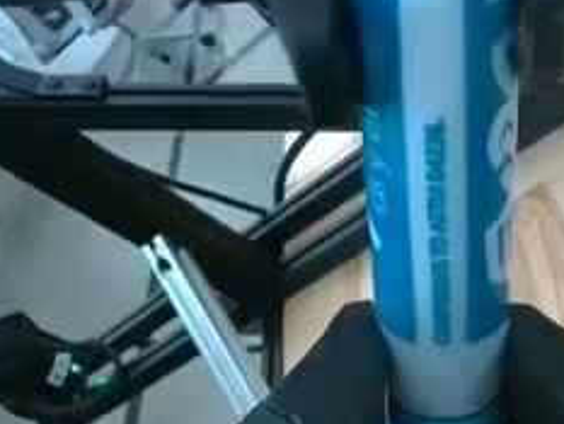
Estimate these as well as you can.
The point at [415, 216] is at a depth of 0.083 m.
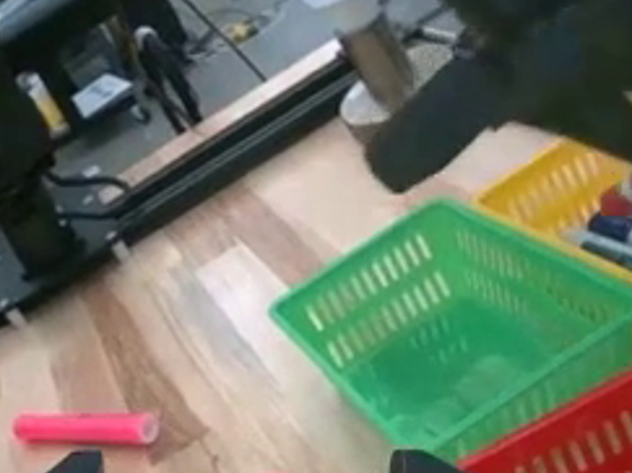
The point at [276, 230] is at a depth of 0.643 m.
